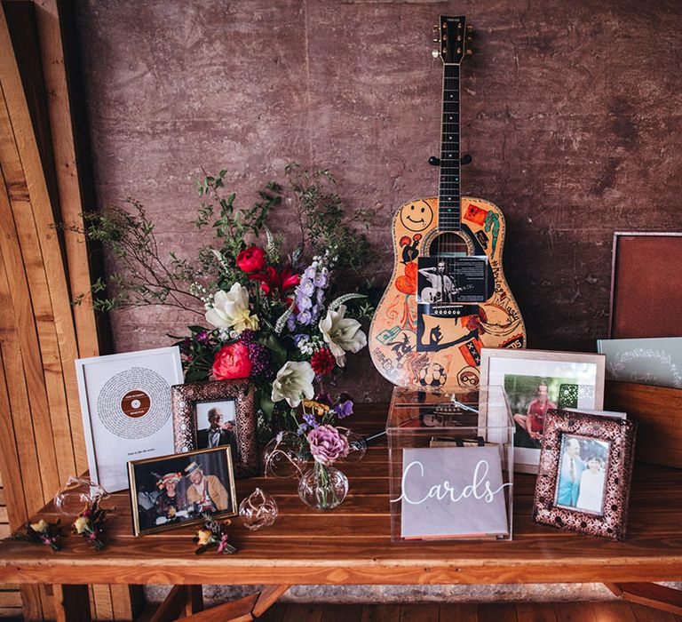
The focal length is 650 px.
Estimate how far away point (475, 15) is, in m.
1.742
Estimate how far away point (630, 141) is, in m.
1.798
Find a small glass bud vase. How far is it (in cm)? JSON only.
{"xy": [78, 496], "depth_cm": 152.1}
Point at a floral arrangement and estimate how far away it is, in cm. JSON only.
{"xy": [252, 287], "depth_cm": 163.5}
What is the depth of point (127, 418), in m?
1.528
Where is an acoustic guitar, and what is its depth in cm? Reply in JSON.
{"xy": [444, 267], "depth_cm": 169.0}
